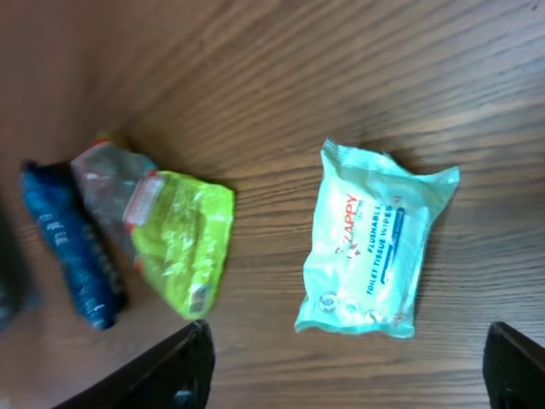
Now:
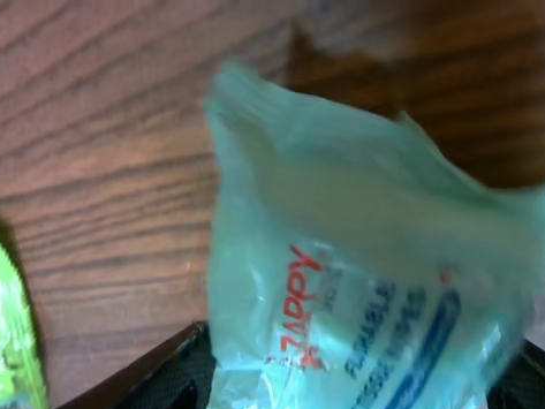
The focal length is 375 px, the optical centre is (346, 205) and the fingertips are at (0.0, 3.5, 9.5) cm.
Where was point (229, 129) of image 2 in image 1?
[327, 158]
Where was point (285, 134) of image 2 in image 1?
[344, 160]
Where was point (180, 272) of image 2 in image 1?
[305, 221]
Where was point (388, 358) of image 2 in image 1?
[382, 235]
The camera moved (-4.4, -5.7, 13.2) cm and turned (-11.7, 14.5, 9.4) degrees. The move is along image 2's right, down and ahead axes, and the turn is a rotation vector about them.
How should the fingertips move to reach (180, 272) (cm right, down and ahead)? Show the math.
Match in image 1: (305, 221)
Lens distortion: small
Without the rotation = (305, 221) rotated by (11.7, -14.5, -9.4) degrees = (200, 158)
Parallax in y = 158 - 272 = -114 px
Pixels from centre = 158 - 205 = -47 px
Depth = (focal length * move down - pixels from centre * move ahead) / parallax = (375 * (-5.7) - (-47) * 13.2) / (-114) = (-2137.5 - (-620.4)) / (-114) = -1517.1 / (-114) = 13.3 cm
Right of the camera = (x - centre x) * depth / focal length = (180 - 346) * 13.3 / 375 = -5.9 cm
Down from the camera = (y - centre y) * depth / focal length = (272 - 205) * 13.3 / 375 = 2.4 cm
Offset = (right, down, depth) - fingertips = (-5.9, 2.4, 13.3) - (0.0, 3.5, 9.5) = (-5.9, -1.1, 3.8) cm
Between the fingers? no
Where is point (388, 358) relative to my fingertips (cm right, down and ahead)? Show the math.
Match in image 1: (382, 235)
Lens distortion: small
Without the rotation = (382, 235) rotated by (11.7, -14.5, -9.4) degrees = (285, 160)
Parallax in y = 160 - 358 = -198 px
Pixels from centre = 160 - 205 = -45 px
Depth = (focal length * move down - pixels from centre * move ahead) / parallax = (375 * (-5.7) - (-45) * 13.2) / (-198) = (-2137.5 - (-594)) / (-198) = -1543.5 / (-198) = 7.8 cm
Right of the camera = (x - centre x) * depth / focal length = (388 - 346) * 7.8 / 375 = 0.9 cm
Down from the camera = (y - centre y) * depth / focal length = (358 - 205) * 7.8 / 375 = 3.2 cm
Offset = (right, down, depth) - fingertips = (0.9, 3.2, 7.8) - (0.0, 3.5, 9.5) = (0.9, -0.3, -1.7) cm
Between the fingers? yes
